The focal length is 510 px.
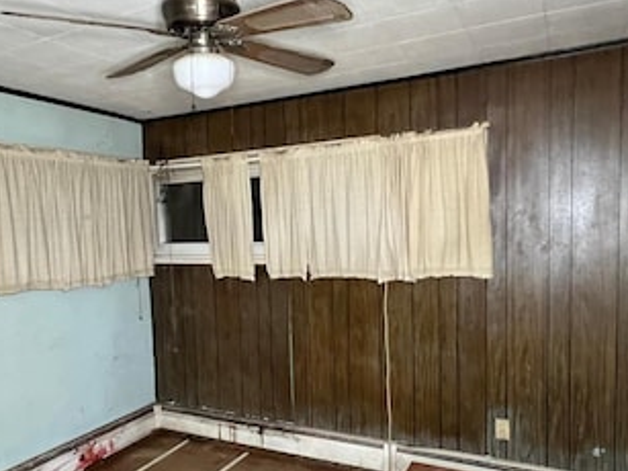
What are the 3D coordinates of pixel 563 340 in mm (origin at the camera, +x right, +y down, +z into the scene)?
(1396, 606, 2921)

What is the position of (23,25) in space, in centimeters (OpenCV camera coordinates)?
(-127, -90, 217)

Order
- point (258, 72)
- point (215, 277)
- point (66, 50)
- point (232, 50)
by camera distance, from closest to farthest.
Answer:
point (232, 50), point (66, 50), point (258, 72), point (215, 277)

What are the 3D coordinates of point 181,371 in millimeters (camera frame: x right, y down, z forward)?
(-1115, 1136, 4054)

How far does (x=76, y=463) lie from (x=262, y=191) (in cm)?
231

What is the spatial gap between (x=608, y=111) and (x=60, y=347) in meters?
3.65

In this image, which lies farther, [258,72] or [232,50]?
[258,72]

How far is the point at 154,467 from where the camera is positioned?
11.2 feet

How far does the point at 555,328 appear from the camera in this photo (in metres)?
2.94

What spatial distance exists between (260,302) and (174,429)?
1375 mm

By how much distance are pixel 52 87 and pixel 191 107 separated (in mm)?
968

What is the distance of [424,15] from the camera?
231cm

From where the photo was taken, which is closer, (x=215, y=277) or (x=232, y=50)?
(x=232, y=50)

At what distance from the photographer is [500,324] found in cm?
306

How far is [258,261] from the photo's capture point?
3.72 meters

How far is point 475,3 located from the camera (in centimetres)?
222

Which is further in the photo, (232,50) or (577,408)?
(577,408)

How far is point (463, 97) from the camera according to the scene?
123 inches

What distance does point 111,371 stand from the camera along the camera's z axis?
147 inches

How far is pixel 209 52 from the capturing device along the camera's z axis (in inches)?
72.4

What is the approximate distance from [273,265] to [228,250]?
40 centimetres

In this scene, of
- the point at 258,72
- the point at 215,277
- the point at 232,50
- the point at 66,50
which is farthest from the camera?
the point at 215,277

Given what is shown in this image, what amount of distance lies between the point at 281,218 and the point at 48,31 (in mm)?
1805
